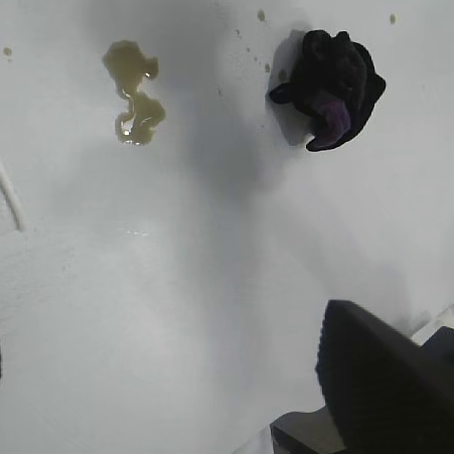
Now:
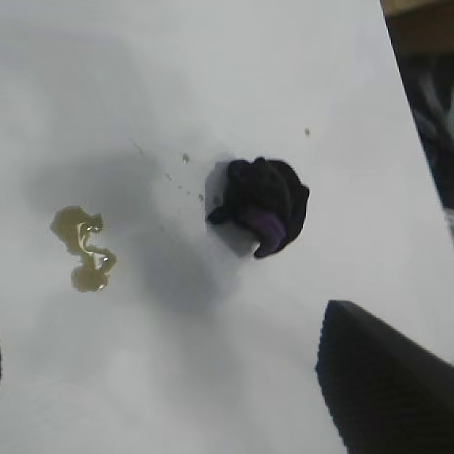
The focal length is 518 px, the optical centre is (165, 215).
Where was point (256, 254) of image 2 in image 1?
[309, 146]
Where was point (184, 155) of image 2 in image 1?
[260, 12]
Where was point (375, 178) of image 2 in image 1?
[444, 95]
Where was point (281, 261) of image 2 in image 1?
[333, 159]
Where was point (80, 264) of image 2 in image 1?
[126, 110]
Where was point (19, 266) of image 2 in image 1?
[61, 95]
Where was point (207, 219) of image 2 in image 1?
[268, 95]
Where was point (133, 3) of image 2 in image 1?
out of view
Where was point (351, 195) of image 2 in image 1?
[416, 107]
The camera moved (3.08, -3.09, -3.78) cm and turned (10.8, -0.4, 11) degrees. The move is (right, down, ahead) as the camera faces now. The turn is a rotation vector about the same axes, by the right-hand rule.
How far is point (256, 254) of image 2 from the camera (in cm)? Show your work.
Match in image 1: (309, 146)
Lens distortion: small
Without the rotation = (309, 146) rotated by (-10.8, 0.4, -11) degrees = (305, 217)
Shift in x = 305 − 256 = 49 px
Pixels from centre = 305 − 165 = 140 px
Depth = (focal length × move right − pixels from centre × move ahead) ÷ shift = (518 × 3.08 − 140 × (-3.78)) ÷ 49 = (1595.44 − (-529.2)) ÷ 49 = 2124.64 ÷ 49 = 43.4 cm
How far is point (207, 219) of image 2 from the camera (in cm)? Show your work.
Match in image 1: (268, 95)
Lens distortion: small
Without the rotation = (268, 95) rotated by (-10.8, 0.4, -11) degrees = (254, 177)
Shift in x = 254 − 207 = 47 px
Pixels from centre = 254 − 165 = 89 px
Depth = (focal length × move right − pixels from centre × move ahead) ÷ shift = (518 × 3.08 − 89 × (-3.78)) ÷ 47 = (1595.44 − (-336.42)) ÷ 47 = 1931.86 ÷ 47 = 41.1 cm
